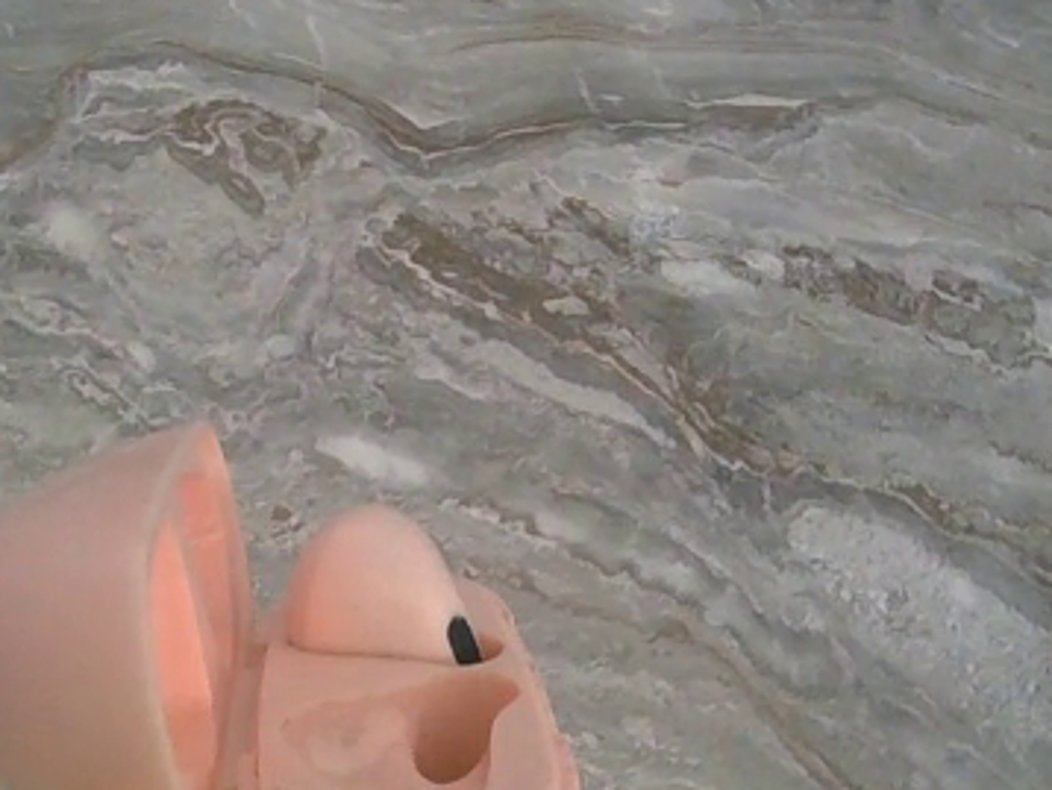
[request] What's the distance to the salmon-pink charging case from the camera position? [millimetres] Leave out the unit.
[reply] 73
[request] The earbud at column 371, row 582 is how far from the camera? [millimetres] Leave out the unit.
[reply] 84
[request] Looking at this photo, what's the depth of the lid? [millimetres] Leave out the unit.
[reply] 64
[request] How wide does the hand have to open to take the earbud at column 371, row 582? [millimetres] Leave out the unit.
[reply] 12
